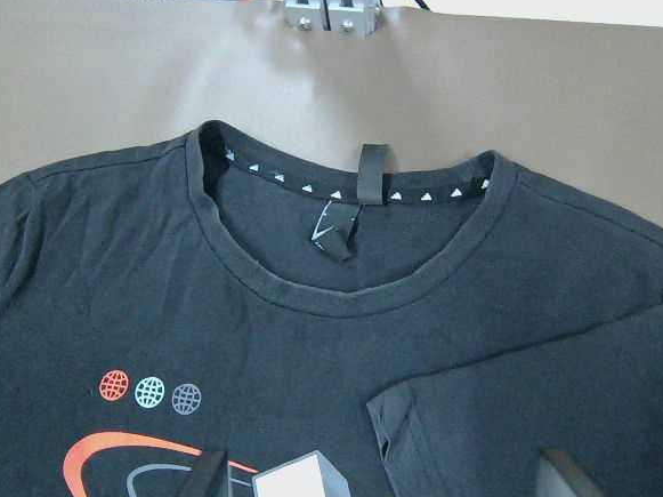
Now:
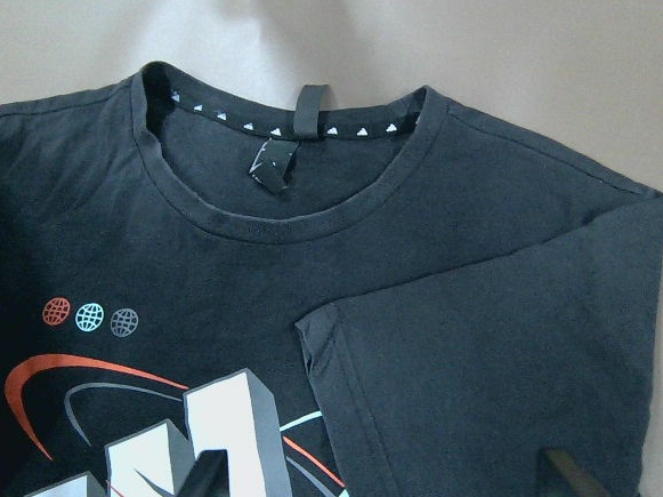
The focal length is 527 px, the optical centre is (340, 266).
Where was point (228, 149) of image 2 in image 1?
[287, 212]
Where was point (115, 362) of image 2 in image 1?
[179, 442]
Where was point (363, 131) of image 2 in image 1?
[427, 196]
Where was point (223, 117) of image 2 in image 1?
[280, 178]
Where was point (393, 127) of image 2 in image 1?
[458, 192]
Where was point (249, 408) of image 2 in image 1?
[322, 495]
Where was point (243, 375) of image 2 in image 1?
[314, 458]
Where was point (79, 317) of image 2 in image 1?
[138, 392]
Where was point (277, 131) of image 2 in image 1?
[338, 194]
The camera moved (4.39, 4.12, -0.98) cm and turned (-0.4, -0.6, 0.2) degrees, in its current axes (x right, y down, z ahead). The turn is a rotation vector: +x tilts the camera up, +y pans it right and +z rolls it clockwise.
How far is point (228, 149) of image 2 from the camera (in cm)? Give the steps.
Same point in image 1: (287, 212)
Lens distortion: small
With the camera's turn undone = (287, 212) rotated by (0.4, 0.6, -0.2) degrees = (292, 209)
Parallax in x = 292 − 228 = 64 px
Pixels from centre = 292 − 340 = -48 px
Depth = (focal length × move right − pixels from centre × move ahead) / parallax = (527 × 4.39 − (-48) × (-0.98)) / 64 = (2313.53 − 47.04) / 64 = 2266.49 / 64 = 35.4 cm
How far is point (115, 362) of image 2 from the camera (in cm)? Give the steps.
Same point in image 1: (179, 442)
Lens distortion: small
With the camera's turn undone = (179, 442) rotated by (0.4, 0.6, -0.2) degrees = (186, 438)
Parallax in y = 438 − 362 = 76 px
Pixels from centre = 438 − 266 = 172 px
Depth = (focal length × move down − pixels from centre × move ahead) / parallax = (527 × 4.12 − 172 × (-0.98)) / 76 = (2171.24 − (-168.56)) / 76 = 2339.8 / 76 = 30.8 cm
